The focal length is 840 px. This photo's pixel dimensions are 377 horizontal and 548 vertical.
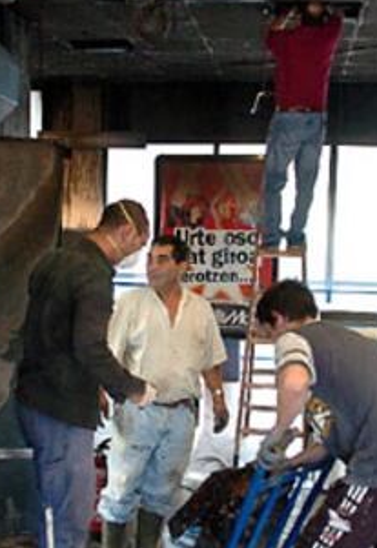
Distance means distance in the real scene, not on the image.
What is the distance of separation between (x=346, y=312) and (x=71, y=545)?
2801 mm

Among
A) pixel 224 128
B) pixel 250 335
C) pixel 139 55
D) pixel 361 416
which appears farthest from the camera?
pixel 224 128

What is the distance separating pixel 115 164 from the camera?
8.61 metres

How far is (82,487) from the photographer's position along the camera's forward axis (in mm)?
2924

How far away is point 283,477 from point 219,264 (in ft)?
14.1

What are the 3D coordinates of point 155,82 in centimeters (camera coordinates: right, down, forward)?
(-33, -190, 828)

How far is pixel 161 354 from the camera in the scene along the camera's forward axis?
3.64 metres

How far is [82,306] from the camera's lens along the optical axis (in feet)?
9.15

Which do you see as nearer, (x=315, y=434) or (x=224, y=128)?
(x=315, y=434)

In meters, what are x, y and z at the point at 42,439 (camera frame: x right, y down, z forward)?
(-0.50, 0.57, 2.88)

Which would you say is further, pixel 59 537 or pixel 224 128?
pixel 224 128

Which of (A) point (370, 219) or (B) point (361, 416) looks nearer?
(B) point (361, 416)

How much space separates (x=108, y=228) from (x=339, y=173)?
5816 millimetres

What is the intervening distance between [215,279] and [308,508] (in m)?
4.00

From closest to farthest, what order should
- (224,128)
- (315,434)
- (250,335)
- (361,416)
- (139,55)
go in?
(361,416) → (315,434) → (250,335) → (139,55) → (224,128)

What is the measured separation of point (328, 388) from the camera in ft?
8.73

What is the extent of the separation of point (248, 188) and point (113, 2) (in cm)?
255

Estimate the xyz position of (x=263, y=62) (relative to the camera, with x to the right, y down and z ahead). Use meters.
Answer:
(0.65, -1.85, 7.34)

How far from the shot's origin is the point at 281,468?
2.73 meters

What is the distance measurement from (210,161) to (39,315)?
4.67m

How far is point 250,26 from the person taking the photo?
5858 millimetres

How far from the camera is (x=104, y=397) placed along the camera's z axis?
4009mm

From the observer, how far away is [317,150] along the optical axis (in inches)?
192
